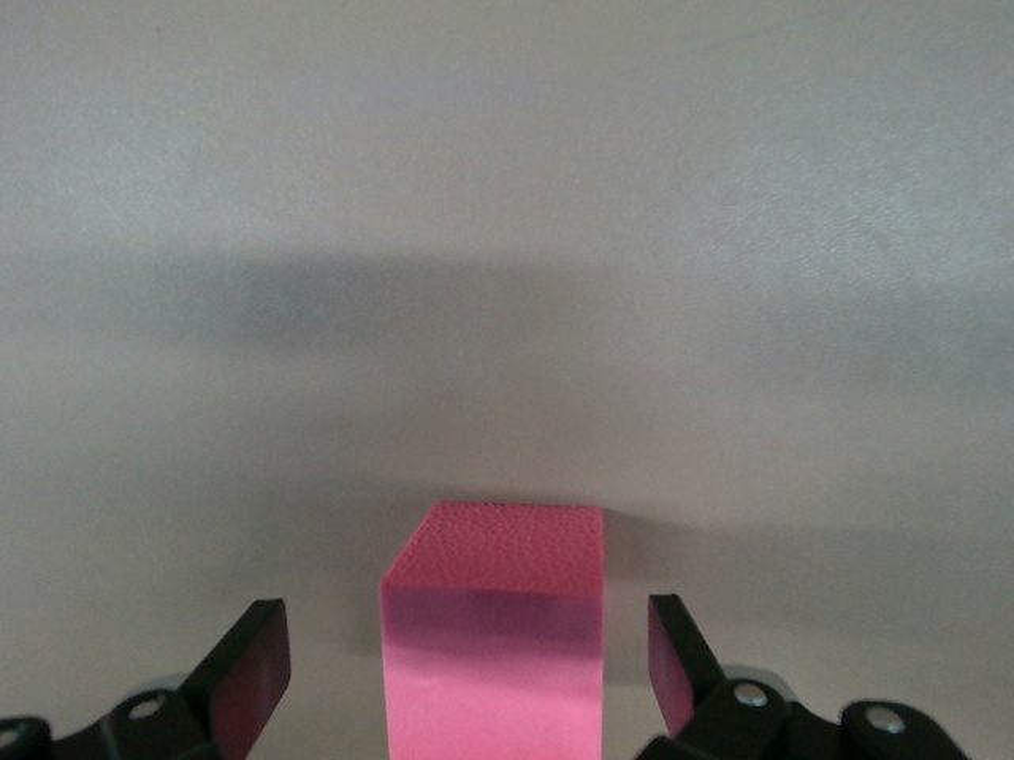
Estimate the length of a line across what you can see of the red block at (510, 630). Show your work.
Physical size ~ 5.9 cm
Endpoints: (382, 630), (602, 630)
Size in the image = 602 - 382 = 220 px
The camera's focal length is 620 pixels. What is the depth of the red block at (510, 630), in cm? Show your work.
Distance = focal length * physical size / size in the image = 620 * 5.9 / 220 = 16.6 cm
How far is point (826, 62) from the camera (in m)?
0.178
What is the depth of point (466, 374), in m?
0.210
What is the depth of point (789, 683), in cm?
21.6
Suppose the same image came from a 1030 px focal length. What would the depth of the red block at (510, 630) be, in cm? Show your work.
Distance = focal length * physical size / size in the image = 1030 * 5.9 / 220 = 27.6 cm
